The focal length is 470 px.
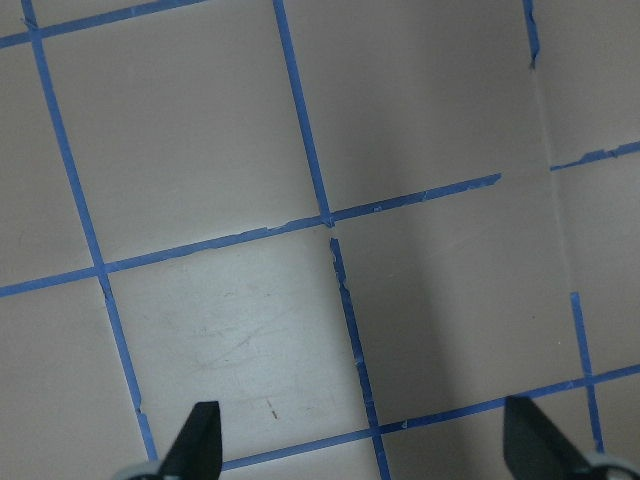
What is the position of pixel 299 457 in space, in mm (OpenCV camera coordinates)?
(-31, 241, 517)

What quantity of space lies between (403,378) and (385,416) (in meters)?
0.047

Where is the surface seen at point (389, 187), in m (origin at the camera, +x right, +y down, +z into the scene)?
(0.063, -0.054, 0.482)

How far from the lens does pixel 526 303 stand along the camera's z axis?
1.650 ft

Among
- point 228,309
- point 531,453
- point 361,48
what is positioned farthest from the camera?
point 228,309

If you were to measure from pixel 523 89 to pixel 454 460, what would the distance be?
0.407 metres

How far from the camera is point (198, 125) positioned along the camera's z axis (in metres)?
0.467

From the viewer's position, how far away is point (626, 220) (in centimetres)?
49.4

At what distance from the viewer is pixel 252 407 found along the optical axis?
1.666 feet

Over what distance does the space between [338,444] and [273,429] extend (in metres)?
0.074

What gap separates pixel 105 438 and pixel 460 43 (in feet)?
1.827

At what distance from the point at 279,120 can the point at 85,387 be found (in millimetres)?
350

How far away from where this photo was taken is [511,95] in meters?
0.472

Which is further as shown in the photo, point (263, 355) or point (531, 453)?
point (263, 355)

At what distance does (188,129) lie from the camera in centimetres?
46.7

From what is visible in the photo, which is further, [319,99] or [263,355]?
[263,355]

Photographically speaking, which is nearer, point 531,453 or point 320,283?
point 531,453

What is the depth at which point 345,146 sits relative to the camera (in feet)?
1.557

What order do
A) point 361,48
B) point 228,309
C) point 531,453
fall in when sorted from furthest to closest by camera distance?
point 228,309 > point 361,48 > point 531,453

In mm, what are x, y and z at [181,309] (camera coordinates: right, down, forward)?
(-154, 73, 492)

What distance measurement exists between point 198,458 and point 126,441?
46.7 cm

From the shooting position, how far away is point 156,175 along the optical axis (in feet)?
1.550

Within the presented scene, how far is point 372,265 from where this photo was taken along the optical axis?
1.615 feet
